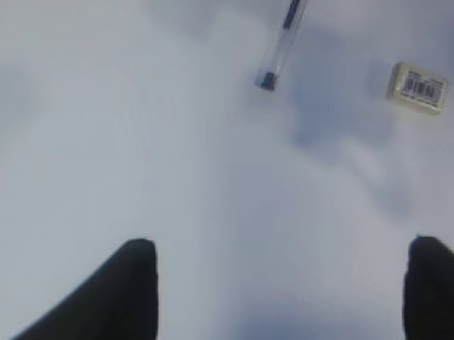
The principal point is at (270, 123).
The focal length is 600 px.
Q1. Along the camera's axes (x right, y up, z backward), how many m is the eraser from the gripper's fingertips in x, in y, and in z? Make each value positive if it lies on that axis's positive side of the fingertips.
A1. (0.084, 0.056, -0.230)

